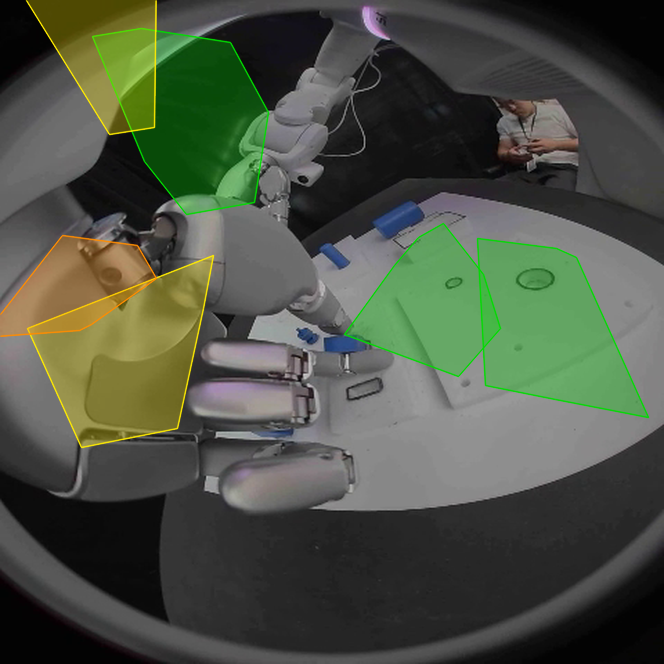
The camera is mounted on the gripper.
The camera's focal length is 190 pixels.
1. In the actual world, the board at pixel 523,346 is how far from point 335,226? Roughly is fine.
0.50 metres.
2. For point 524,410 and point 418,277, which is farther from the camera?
Point 418,277.
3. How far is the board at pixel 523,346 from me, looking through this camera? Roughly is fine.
0.08 metres.
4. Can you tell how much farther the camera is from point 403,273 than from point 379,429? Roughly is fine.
0.08 metres.
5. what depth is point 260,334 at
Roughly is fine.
0.29 metres.
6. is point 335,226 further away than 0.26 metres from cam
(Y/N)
Y.
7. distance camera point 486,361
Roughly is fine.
0.09 metres.
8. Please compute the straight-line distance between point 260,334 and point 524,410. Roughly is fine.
0.28 metres.
